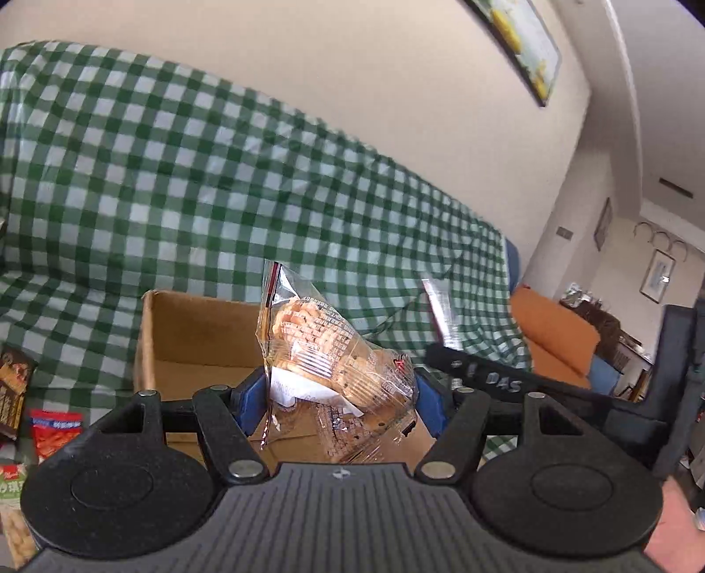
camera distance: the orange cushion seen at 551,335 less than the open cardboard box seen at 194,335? no
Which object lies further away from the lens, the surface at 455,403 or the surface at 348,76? the surface at 348,76
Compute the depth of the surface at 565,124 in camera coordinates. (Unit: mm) 1470 mm
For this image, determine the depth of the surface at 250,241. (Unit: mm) 632 mm
